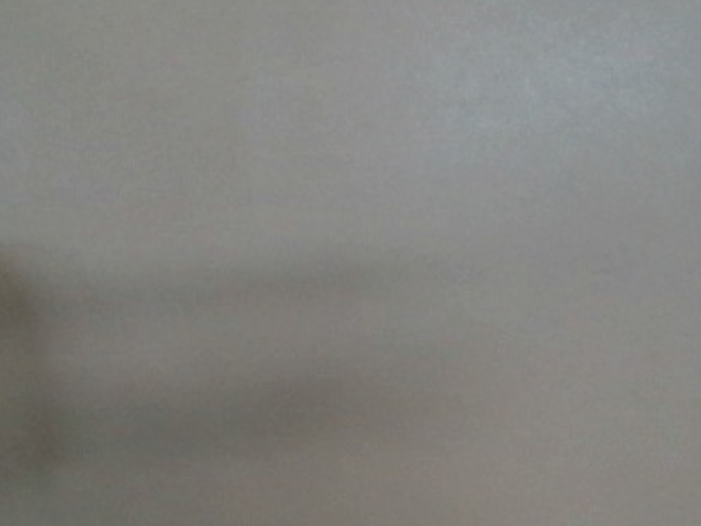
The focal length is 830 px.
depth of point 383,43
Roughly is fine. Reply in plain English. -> Point 383,43 has a depth from the camera of 0.57 metres.
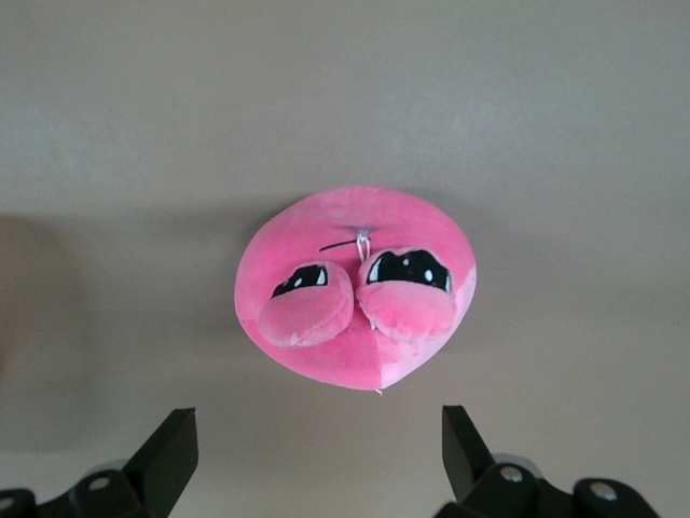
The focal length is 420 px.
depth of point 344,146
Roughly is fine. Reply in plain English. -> Point 344,146 has a depth from the camera of 0.37 metres.
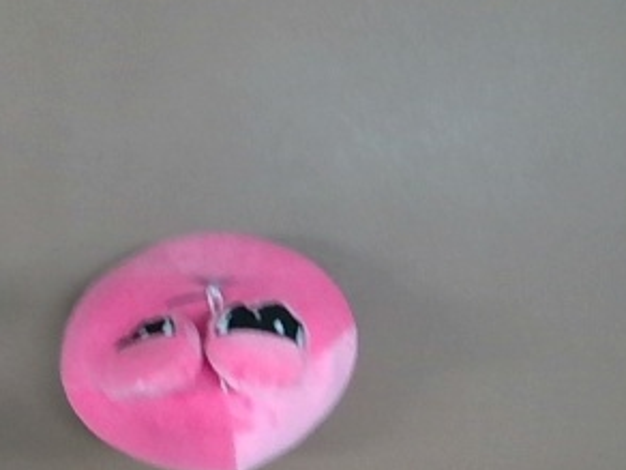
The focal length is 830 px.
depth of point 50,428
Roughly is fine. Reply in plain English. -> Point 50,428 has a depth from the camera of 0.60 metres.
